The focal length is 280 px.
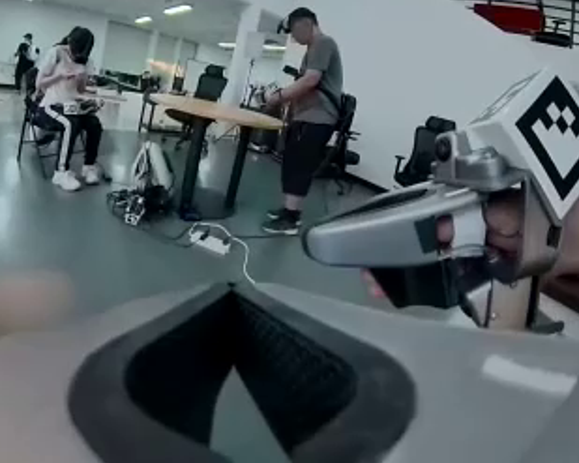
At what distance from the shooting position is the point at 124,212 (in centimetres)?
158.6

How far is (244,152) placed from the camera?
6.836ft

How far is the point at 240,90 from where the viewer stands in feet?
13.740

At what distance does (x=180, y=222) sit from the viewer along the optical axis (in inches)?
71.75

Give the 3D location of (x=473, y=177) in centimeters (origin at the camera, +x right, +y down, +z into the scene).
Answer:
(11.8, -2.8, 17.1)

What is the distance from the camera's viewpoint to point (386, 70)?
3.443 metres

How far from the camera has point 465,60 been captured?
2862 mm

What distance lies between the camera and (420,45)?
3.106 meters

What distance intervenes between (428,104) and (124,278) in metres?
3.706

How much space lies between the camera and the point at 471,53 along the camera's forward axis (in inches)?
110.09

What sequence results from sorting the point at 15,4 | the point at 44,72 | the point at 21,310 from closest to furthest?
the point at 21,310 < the point at 44,72 < the point at 15,4

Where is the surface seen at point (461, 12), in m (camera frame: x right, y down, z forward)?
(2.340, -2.508, 2.688)

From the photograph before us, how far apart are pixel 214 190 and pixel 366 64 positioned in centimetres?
290.7

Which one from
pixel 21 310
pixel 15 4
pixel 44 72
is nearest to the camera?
pixel 21 310

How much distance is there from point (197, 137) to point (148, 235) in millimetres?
699

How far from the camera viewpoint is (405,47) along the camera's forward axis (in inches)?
126.66

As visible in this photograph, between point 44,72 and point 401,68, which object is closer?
point 44,72

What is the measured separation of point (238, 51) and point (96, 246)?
401.1 cm

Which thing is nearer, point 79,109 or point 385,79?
point 79,109

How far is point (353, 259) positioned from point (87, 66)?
2301 mm

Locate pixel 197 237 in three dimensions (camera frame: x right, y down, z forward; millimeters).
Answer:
(-554, 50, 1711)

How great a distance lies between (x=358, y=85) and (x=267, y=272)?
3299 millimetres
